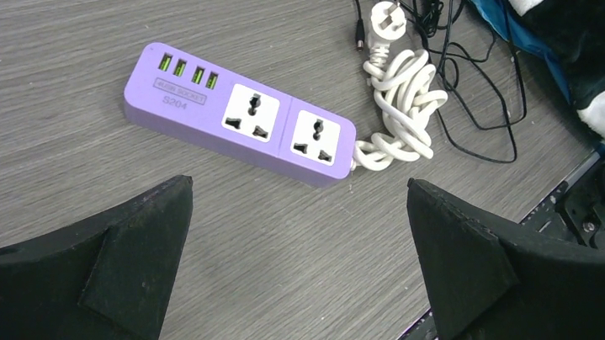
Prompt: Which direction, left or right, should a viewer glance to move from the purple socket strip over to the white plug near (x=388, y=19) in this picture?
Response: Right

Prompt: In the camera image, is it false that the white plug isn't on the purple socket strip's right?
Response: Yes

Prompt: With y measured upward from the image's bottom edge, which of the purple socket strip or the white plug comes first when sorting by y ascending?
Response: The purple socket strip

